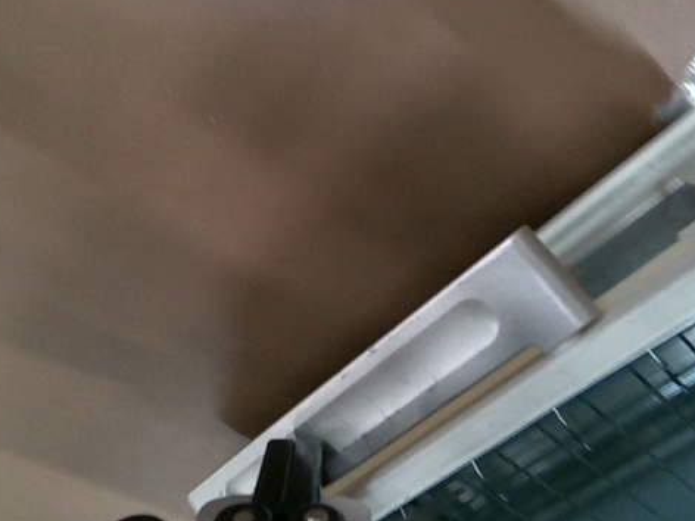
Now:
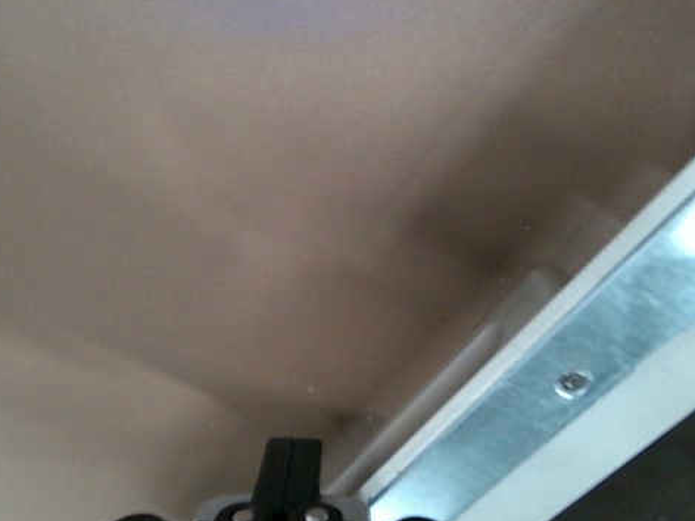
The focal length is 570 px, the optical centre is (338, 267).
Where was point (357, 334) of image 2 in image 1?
[202, 45]
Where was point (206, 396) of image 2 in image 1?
[84, 91]
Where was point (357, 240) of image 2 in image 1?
out of view
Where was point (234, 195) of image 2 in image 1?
out of view
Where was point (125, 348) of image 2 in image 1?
[18, 40]
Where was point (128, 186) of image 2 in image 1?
out of view
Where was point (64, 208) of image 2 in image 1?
out of view
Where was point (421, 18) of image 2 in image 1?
out of view
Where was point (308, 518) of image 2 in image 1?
on the gripper
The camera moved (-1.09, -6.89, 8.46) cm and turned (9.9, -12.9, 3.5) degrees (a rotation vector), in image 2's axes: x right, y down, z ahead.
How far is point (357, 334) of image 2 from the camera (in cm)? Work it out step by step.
In image 1: (202, 45)
Lens distortion: small
Corrected for the turn = (202, 45) rotated by (-9.9, 12.9, -3.5) degrees = (327, 161)
Disparity in y = 161 − 334 = -173 px
Pixels from centre = 161 − 267 = -106 px
Depth = (focal length × move down − pixels from centre × move ahead) / disparity = (570 × (-6.89) − (-106) × 8.46) / (-173) = (-3927.3 − (-896.76)) / (-173) = -3030.54 / (-173) = 17.5 cm
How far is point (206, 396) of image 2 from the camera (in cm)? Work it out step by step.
In image 1: (84, 91)
Lens distortion: small
Corrected for the turn = (84, 91) rotated by (-9.9, 12.9, -3.5) degrees = (226, 213)
Disparity in y = 213 − 396 = -183 px
Pixels from centre = 213 − 267 = -54 px
Depth = (focal length × move down − pixels from centre × move ahead) / disparity = (570 × (-6.89) − (-54) × 8.46) / (-183) = (-3927.3 − (-456.84)) / (-183) = -3470.46 / (-183) = 19.0 cm
